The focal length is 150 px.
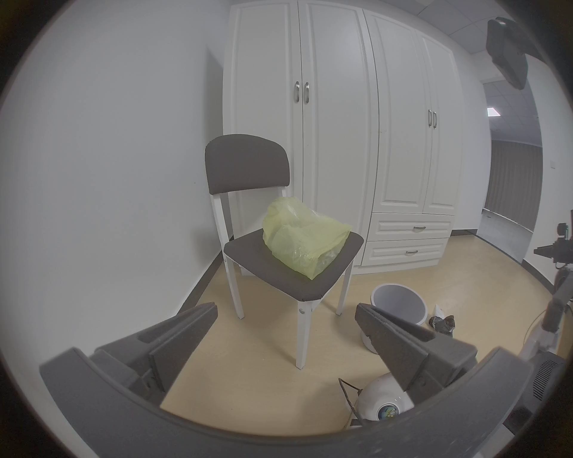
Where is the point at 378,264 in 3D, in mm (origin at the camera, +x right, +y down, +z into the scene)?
(628, 231, 946)

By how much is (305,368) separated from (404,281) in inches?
33.99

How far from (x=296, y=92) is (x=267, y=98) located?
0.139 metres

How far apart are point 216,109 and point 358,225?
4.292 ft

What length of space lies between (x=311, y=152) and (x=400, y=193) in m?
0.574

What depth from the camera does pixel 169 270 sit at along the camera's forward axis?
58.3 centimetres

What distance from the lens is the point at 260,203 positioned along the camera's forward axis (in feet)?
2.632

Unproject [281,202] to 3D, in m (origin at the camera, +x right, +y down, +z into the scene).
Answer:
(-0.015, -0.087, 0.476)

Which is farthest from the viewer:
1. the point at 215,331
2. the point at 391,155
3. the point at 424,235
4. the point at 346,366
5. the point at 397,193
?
the point at 424,235

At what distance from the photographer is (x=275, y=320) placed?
2.252 feet

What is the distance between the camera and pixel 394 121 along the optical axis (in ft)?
2.000

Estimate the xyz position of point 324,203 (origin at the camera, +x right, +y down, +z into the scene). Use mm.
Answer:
(199, -140, 801)

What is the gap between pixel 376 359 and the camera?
0.457 meters

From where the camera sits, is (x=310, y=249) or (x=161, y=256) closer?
(x=310, y=249)

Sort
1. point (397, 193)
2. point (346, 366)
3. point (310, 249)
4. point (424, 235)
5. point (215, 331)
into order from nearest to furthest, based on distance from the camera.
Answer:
point (310, 249)
point (346, 366)
point (215, 331)
point (397, 193)
point (424, 235)

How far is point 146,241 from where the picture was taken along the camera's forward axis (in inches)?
18.35

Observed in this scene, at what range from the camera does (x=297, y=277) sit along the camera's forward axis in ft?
1.105

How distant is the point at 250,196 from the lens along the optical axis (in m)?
0.787

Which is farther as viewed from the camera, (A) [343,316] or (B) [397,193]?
(B) [397,193]

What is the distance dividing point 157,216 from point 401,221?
4.218 ft

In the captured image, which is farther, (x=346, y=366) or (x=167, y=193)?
(x=167, y=193)

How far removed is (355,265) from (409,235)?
1.383 ft

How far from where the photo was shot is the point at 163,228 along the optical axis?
563 millimetres
